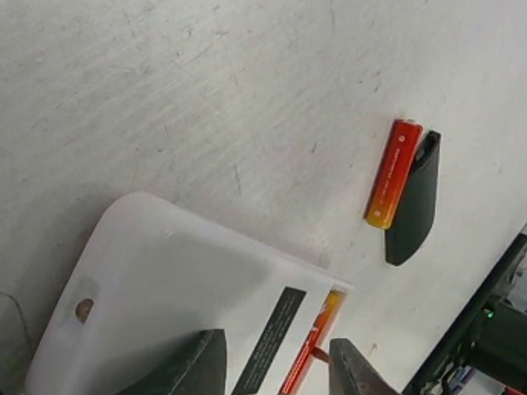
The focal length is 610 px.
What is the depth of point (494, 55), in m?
0.285
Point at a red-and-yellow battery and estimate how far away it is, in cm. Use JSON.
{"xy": [405, 137], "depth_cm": 22.9}
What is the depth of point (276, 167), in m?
0.179
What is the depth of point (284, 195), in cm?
18.8
